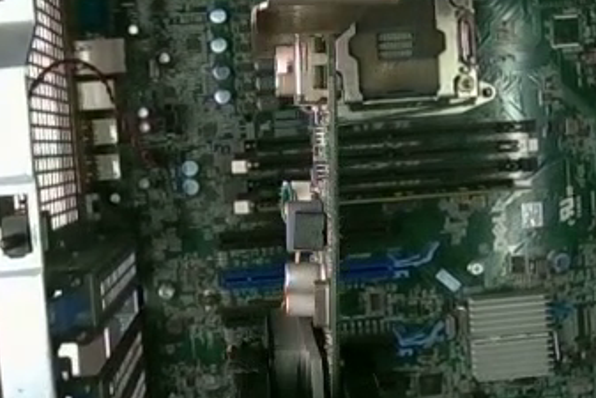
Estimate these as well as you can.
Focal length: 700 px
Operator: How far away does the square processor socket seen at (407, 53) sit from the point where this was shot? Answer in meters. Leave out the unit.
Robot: 0.361
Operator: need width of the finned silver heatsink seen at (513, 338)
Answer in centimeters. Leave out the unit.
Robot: 4.3
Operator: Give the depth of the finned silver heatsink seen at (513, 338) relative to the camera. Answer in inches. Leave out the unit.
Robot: 14.4
